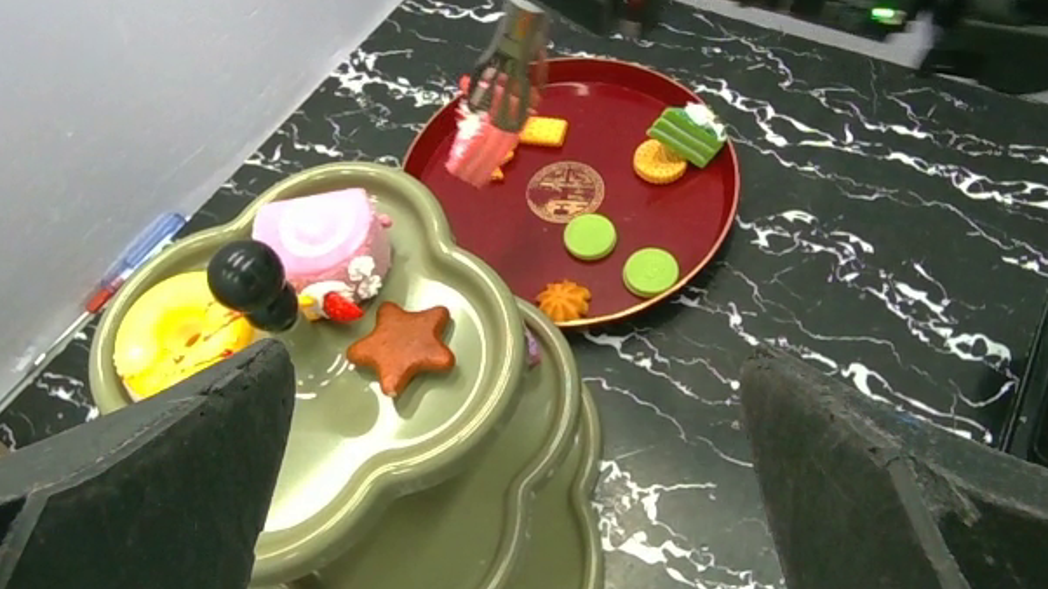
The estimated width of the green cake slice at pixel (x=685, y=131) is 6.1 cm.
Going straight from the pink cake slice at pixel (x=321, y=229) to the green disc at pixel (x=587, y=229) covers 34.2 cm.
Measured from the camera, the green cake slice at pixel (x=685, y=131) is 65.3 cm away.
